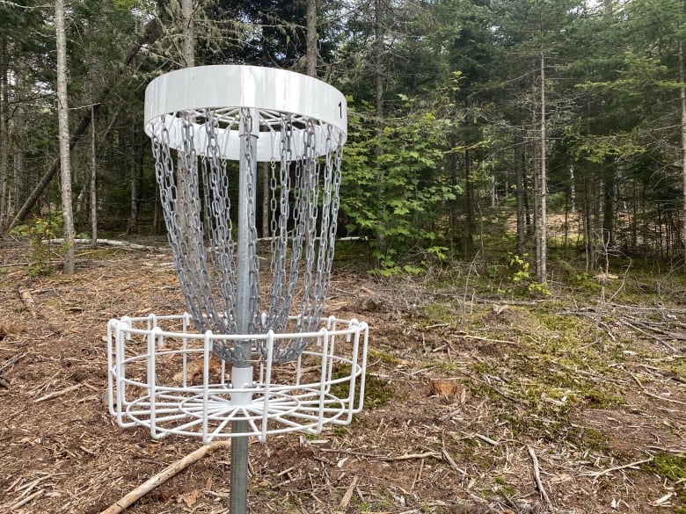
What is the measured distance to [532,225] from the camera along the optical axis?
1149cm

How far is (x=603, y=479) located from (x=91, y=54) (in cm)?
1019

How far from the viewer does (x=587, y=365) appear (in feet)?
11.8

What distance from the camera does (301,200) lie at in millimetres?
1360

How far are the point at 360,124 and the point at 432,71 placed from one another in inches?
121

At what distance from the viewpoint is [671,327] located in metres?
4.97

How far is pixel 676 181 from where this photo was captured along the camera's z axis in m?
8.58

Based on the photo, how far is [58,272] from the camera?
5.68 metres

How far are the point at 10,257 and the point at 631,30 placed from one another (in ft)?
37.6

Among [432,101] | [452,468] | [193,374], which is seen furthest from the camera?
[432,101]

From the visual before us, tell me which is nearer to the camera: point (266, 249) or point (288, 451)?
point (288, 451)

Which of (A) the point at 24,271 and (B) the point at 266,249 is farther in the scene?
(B) the point at 266,249

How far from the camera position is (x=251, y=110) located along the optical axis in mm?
1147

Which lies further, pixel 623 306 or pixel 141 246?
pixel 141 246

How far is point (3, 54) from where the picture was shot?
7828 mm

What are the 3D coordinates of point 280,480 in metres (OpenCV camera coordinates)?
(-0.32, 1.15, 2.14)

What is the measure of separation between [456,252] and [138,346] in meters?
8.23

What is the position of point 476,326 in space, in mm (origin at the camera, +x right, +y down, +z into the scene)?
(1430, 746, 4469)

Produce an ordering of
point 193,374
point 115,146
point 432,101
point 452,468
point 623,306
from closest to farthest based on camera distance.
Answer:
point 452,468 < point 193,374 < point 623,306 < point 432,101 < point 115,146

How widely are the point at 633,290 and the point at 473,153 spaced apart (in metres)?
5.15

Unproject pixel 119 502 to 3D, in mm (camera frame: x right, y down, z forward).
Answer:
(-1001, 1097, 1861)

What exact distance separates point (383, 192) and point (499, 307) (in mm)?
2639

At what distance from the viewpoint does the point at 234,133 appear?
56.1 inches
